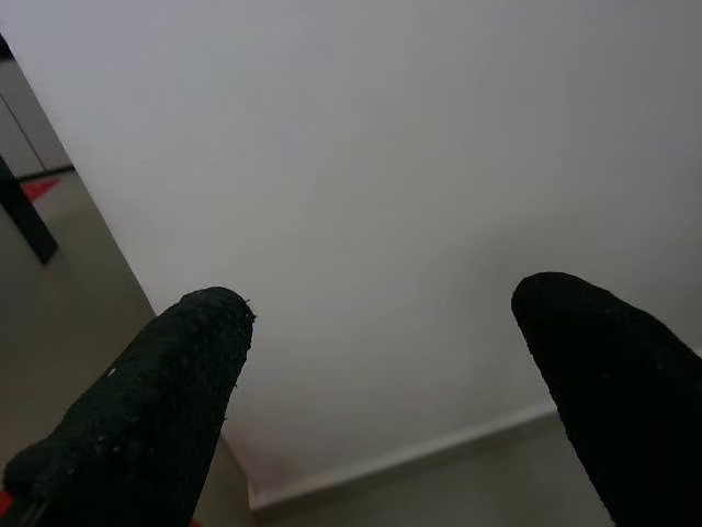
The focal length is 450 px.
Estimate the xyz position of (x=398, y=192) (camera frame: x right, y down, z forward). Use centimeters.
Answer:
(4.9, -7.8, 50.7)

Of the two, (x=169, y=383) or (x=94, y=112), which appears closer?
(x=169, y=383)

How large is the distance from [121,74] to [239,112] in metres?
0.103

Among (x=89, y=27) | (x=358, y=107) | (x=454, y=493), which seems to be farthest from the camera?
(x=454, y=493)

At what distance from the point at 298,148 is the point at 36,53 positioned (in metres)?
0.230

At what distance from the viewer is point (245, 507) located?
34.47 inches

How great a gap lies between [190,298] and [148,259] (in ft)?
1.377

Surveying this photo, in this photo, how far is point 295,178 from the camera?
469 mm

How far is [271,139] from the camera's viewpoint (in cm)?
44.4

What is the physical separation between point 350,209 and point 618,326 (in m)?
0.436

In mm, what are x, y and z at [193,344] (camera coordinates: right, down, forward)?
(-27, 14, 75)

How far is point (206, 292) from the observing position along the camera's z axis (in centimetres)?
9.4

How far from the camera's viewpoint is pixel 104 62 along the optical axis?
1.246 ft

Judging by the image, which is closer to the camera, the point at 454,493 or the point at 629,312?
the point at 629,312

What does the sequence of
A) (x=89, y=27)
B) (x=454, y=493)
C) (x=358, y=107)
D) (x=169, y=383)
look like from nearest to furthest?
(x=169, y=383) → (x=89, y=27) → (x=358, y=107) → (x=454, y=493)

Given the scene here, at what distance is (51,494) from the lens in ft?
0.183

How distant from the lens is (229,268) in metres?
0.498

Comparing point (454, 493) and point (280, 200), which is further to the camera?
point (454, 493)

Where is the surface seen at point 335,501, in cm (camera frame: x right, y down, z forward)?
(-3.6, 43.2, 80.3)

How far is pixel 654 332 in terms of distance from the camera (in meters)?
0.071

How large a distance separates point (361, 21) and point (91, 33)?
0.231m

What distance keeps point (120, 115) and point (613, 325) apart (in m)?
0.439

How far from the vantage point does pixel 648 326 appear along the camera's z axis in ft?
0.237
